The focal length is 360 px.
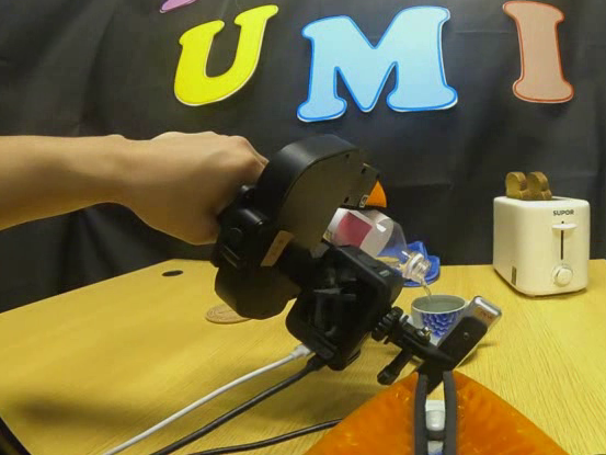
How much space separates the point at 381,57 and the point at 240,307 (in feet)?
2.37

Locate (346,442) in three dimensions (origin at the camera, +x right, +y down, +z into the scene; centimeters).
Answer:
(0.7, 7.3, 8.9)

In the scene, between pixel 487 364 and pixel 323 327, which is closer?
pixel 323 327

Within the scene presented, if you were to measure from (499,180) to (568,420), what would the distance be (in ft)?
1.98

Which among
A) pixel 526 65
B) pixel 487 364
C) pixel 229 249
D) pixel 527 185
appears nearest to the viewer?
pixel 229 249

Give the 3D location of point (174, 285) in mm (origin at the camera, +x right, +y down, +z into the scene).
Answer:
(-300, 142, 755)

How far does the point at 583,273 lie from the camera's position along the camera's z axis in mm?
405

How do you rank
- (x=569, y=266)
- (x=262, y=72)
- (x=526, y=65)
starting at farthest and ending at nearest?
(x=262, y=72) > (x=526, y=65) > (x=569, y=266)

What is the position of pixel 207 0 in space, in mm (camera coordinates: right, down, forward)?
(-376, -751, 849)

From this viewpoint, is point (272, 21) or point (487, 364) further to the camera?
point (272, 21)

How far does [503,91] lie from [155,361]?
0.84 metres

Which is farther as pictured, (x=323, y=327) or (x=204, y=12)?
(x=204, y=12)

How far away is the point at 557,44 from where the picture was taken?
1.826 feet

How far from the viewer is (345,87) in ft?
2.41

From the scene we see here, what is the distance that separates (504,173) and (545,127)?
158mm

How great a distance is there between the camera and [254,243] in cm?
18.0

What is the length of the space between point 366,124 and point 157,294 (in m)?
0.61

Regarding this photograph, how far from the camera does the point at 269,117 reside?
802 mm

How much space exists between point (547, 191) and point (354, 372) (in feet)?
1.49

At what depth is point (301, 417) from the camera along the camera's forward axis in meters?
0.27

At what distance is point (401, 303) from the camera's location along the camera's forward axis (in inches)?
20.78

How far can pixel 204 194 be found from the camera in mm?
193

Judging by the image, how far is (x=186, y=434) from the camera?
0.797ft
